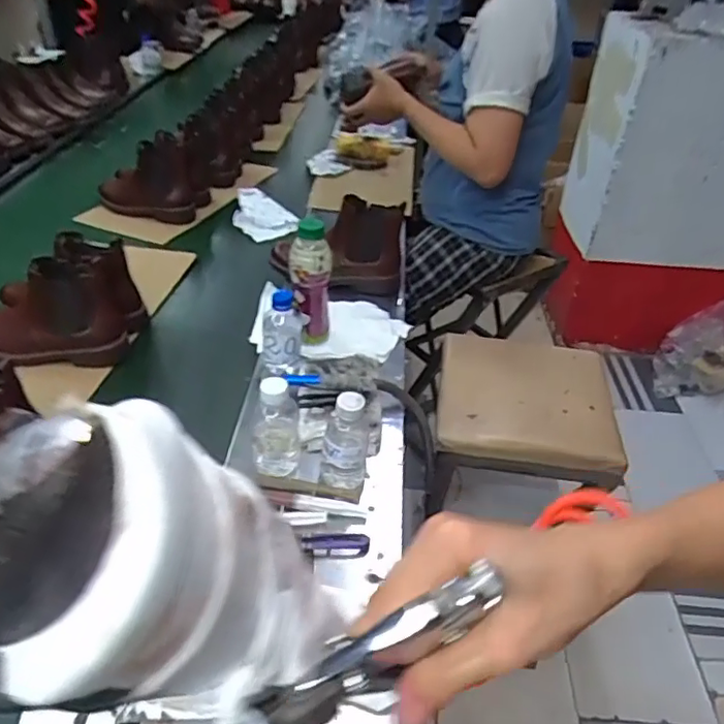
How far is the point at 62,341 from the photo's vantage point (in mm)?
948

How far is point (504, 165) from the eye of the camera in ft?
3.988

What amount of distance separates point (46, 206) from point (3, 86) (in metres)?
0.599

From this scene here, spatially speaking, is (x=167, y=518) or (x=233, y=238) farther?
(x=233, y=238)

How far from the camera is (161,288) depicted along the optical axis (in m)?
1.306

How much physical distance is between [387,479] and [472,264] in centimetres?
70.1

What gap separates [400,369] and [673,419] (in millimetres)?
1733

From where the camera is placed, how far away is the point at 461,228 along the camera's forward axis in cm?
132.1

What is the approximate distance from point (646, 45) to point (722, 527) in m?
1.986

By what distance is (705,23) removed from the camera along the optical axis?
1.735 m

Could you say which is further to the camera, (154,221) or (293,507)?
(154,221)

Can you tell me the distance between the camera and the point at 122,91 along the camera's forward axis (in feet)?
7.383

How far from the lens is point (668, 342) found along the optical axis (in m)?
2.279

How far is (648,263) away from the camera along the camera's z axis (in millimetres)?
2174

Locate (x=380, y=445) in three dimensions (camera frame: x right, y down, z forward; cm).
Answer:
(2.6, 11.6, 81.8)

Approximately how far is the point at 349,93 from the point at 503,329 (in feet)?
2.856

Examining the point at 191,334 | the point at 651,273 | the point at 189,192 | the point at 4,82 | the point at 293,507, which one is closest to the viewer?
the point at 293,507

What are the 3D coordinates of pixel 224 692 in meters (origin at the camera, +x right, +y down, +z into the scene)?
(-0.049, 0.118, 0.211)

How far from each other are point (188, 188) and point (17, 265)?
0.458 meters

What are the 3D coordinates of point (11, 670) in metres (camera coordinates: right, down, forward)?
(-0.087, 0.077, 0.148)

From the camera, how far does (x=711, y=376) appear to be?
2.231 metres

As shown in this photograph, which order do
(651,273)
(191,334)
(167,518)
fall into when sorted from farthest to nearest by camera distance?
(651,273)
(191,334)
(167,518)

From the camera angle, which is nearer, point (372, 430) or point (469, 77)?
point (372, 430)
